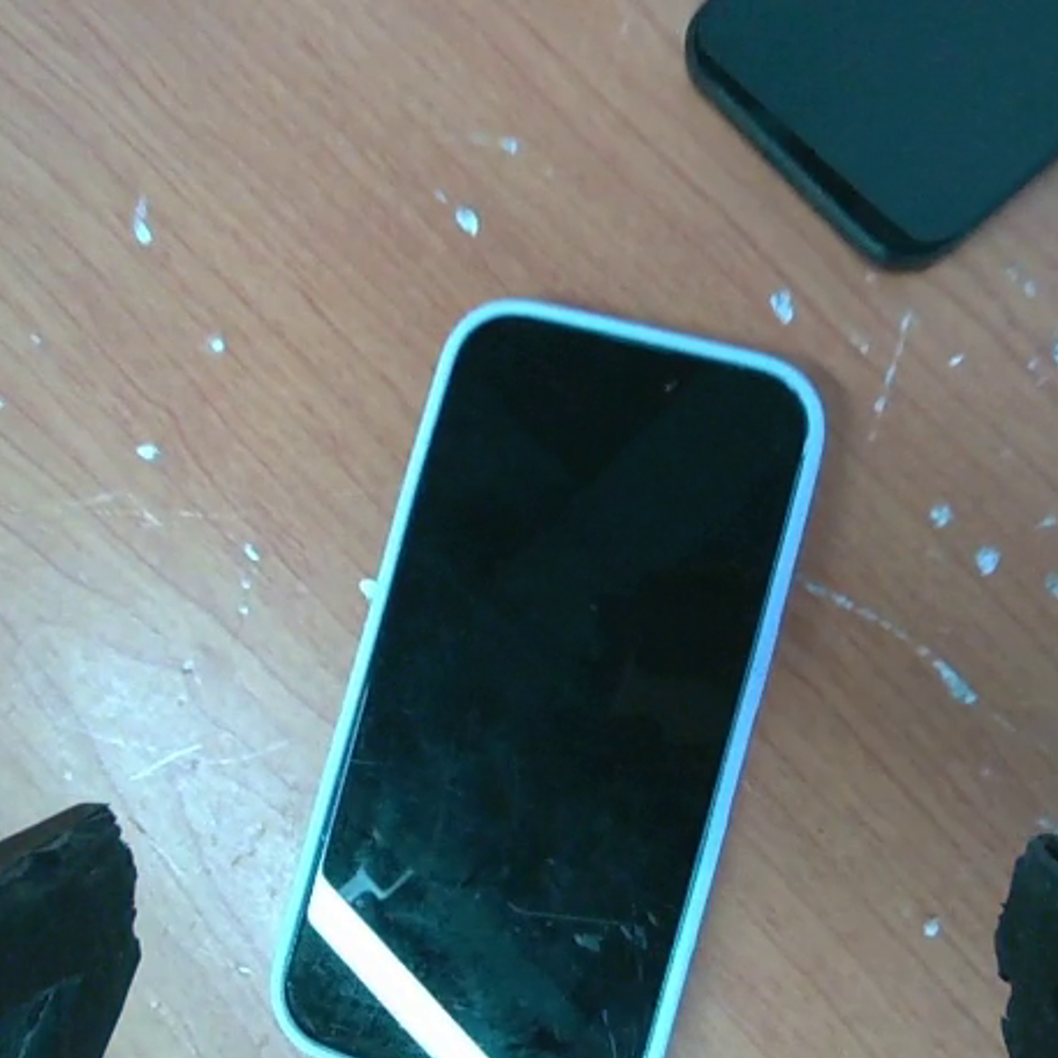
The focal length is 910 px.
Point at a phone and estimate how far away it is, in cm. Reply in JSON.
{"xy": [519, 823], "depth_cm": 17.2}
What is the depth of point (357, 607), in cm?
18.8
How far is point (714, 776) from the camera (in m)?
0.167
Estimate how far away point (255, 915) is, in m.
0.186
